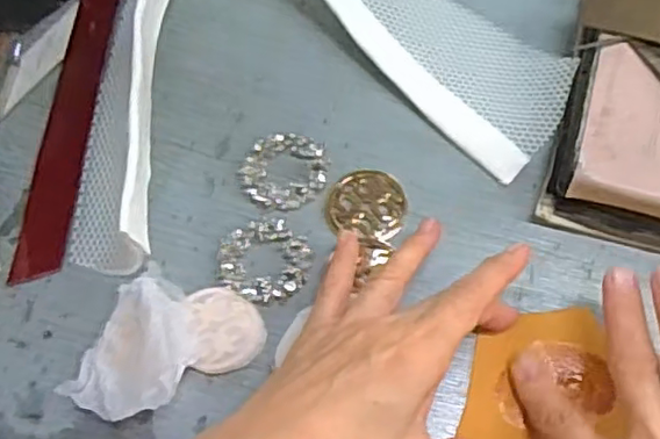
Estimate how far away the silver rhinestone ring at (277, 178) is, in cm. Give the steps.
Endpoints: (237, 173), (327, 173)
Real size ≈ 5.2 cm
Size in pixels = 327 - 237 = 90 px
Focal length ≈ 710 px
Distance from the camera = focal length * real size / size in pixels = 710 * 5.2 / 90 = 41.0 cm
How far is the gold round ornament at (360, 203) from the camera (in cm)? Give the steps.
Endpoints: (323, 208), (408, 208)
Real size ≈ 4.9 cm
Size in pixels = 408 - 323 = 85 px
Distance from the camera = focal length * real size / size in pixels = 710 * 4.9 / 85 = 40.9 cm
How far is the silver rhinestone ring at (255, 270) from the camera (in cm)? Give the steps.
Endpoints: (217, 259), (314, 259)
Real size ≈ 5.4 cm
Size in pixels = 314 - 217 = 97 px
Distance from the camera = focal length * real size / size in pixels = 710 * 5.4 / 97 = 39.5 cm
